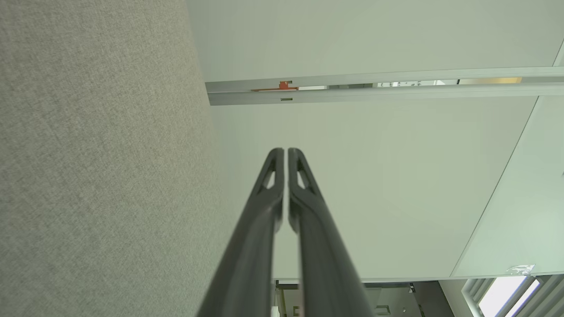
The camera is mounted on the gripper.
Estimate how far from the lens pixel 280,0 is.
roughly 59.4cm

Compute the depth of pixel 512,258 in camera coordinates.
roughly 118.7cm

In terms of distance to the camera, which is greater: pixel 24,261 or pixel 479,176?
pixel 479,176

